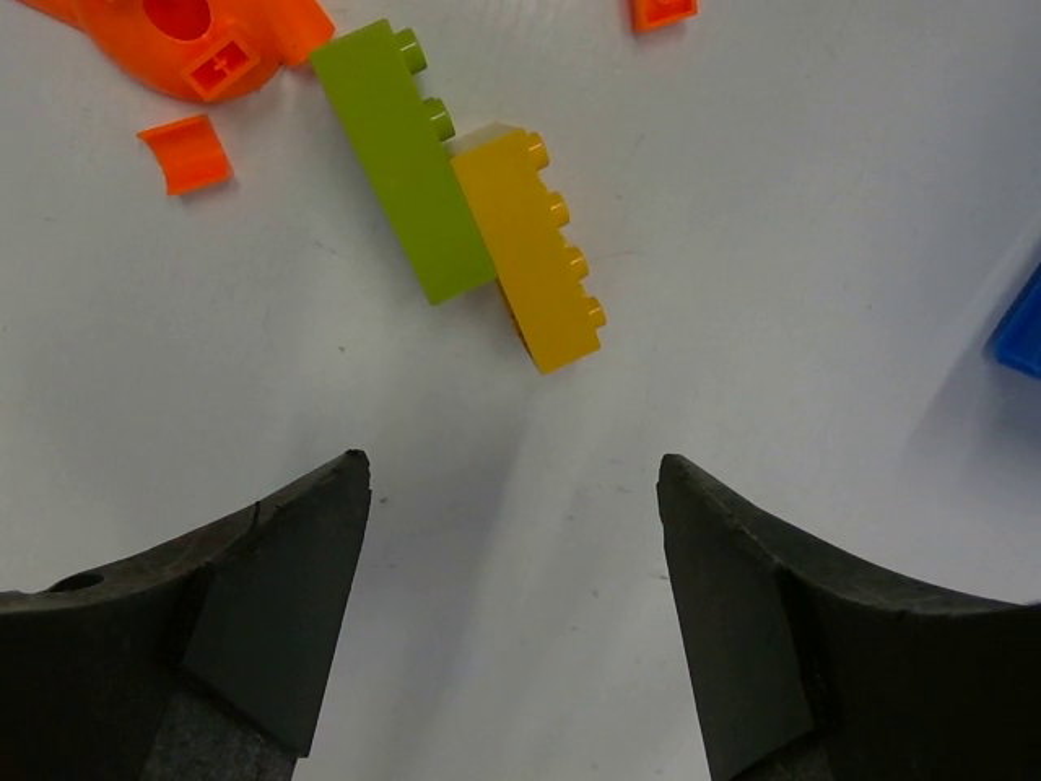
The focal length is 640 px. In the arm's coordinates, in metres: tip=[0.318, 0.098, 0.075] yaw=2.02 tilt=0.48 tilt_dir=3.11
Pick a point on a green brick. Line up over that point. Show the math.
Green brick: at (409, 163)
Going straight down, the gripper lands at: (471, 355)
Error right in the image ≈ -0.016 m
Error up in the image ≈ 0.064 m
Image right, in the arm's axes = (cos(yaw), sin(yaw)) = (cos(2.02), sin(2.02)) = (-0.434, 0.901)
Image up, in the arm's axes = (-sin(yaw), cos(yaw)) = (-0.901, -0.434)
Move = error right × image right + error up × image up = -0.016 × (-0.434, 0.901) + 0.064 × (-0.901, -0.434) = (-0.051, -0.042) m
Target = tip + move = (0.318, 0.098) + (-0.051, -0.042) = (0.267, 0.056) m
Length of the move = √((-0.051)² + (-0.042)²) = 0.066 m
Lined up before the move (within 0.02 m)? 0.066 ≥ 0.02, so no
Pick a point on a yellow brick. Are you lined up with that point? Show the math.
Yellow brick: at (529, 244)
Going straight down, the gripper lands at: (471, 355)
Error right in the image ≈ 0.013 m
Error up in the image ≈ 0.043 m
Image right, in the arm's axes = (cos(yaw), sin(yaw)) = (cos(2.02), sin(2.02)) = (-0.434, 0.901)
Image up, in the arm's axes = (-sin(yaw), cos(yaw)) = (-0.901, -0.434)
Move = error right × image right + error up × image up = 0.013 × (-0.434, 0.901) + 0.043 × (-0.901, -0.434) = (-0.044, -0.007) m
Target = tip + move = (0.318, 0.098) + (-0.044, -0.007) = (0.274, 0.091) m
Length of the move = √((-0.044)² + (-0.007)²) = 0.045 m
Lined up (within 0.02 m)? 0.045 ≥ 0.02, so no
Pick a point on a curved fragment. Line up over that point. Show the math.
Curved fragment: at (187, 150)
Going straight down, the gripper lands at: (471, 355)
Error right in the image ≈ -0.070 m
Error up in the image ≈ 0.066 m
Image right, in the arm's axes = (cos(yaw), sin(yaw)) = (cos(2.02), sin(2.02)) = (-0.434, 0.901)
Image up, in the arm's axes = (-sin(yaw), cos(yaw)) = (-0.901, -0.434)
Move = error right × image right + error up × image up = -0.070 × (-0.434, 0.901) + 0.066 × (-0.901, -0.434) = (-0.029, -0.092) m
Target = tip + move = (0.318, 0.098) + (-0.029, -0.092) = (0.289, 0.006) m
Length of the move = √((-0.029)² + (-0.092)²) = 0.096 m
Lined up before the move (within 0.02 m)? 0.096 ≥ 0.02, so no
